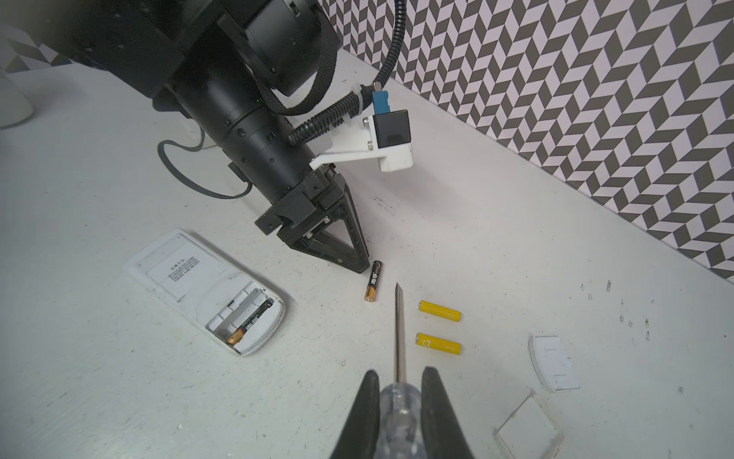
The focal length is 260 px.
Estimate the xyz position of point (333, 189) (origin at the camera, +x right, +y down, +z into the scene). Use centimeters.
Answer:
(-4.6, -3.9, 20.4)

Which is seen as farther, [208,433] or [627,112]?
[627,112]

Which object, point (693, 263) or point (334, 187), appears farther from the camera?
point (693, 263)

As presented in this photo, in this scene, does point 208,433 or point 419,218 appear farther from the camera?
point 419,218

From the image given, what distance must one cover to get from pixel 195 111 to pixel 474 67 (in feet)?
1.53

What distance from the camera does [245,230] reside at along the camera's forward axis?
0.937ft

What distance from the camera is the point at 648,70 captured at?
1.120ft

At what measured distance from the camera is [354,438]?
2.38 inches

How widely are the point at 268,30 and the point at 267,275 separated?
0.634 feet

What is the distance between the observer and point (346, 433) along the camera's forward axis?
2.46 inches

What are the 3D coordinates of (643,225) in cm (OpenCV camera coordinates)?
(42.7, -2.8, 43.5)

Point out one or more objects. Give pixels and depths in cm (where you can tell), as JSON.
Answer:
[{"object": "scuffed white table", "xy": [496, 222], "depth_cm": 37.3}, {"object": "white rectangular plastic remote control", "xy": [186, 274], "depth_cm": 23.9}, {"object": "clear handle", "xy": [401, 421]}, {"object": "bright yellow cylindrical battery", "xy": [440, 310], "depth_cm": 26.6}, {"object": "curved white cover", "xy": [553, 363], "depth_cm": 26.0}]

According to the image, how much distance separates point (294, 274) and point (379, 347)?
11.2 centimetres

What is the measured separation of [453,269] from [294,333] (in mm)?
186

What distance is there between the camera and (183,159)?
332mm

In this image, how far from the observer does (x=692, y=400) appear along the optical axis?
10.36 inches

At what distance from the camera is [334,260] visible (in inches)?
9.96

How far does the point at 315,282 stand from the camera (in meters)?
0.27
